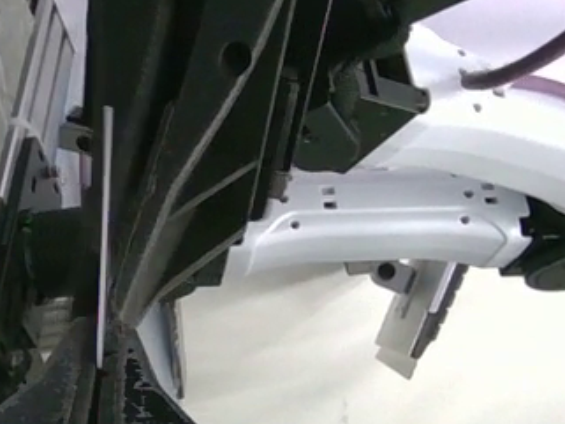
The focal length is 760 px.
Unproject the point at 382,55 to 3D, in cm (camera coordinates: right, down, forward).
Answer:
(3.9, -6.4, 32.9)

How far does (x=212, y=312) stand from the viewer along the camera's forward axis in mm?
1239

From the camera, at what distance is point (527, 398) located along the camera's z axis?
169.2 cm

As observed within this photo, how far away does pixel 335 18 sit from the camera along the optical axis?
314 mm

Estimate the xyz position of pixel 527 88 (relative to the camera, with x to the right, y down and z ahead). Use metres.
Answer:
(0.127, -0.065, 0.440)

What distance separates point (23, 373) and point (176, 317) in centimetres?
65.7

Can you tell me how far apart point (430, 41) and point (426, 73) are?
2.0cm

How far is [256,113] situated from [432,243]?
30.0 centimetres

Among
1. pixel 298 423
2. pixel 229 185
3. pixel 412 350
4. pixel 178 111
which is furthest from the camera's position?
pixel 298 423

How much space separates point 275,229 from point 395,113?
0.481 feet

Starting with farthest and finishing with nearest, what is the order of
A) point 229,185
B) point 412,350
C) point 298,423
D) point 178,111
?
point 298,423, point 412,350, point 229,185, point 178,111

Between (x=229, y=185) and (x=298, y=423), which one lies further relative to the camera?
(x=298, y=423)

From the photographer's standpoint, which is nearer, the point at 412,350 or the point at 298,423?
the point at 412,350

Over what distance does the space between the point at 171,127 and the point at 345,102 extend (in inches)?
6.10

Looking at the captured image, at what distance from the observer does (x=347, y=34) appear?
1.047 feet

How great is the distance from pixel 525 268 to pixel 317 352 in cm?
88.5

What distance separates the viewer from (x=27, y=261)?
0.49 metres

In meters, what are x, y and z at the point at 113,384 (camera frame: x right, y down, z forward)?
(-0.023, 0.024, 0.102)

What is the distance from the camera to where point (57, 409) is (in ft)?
0.30

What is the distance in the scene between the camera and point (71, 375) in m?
0.10

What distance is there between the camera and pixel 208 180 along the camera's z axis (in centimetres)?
22.1

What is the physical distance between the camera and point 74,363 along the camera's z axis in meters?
0.11
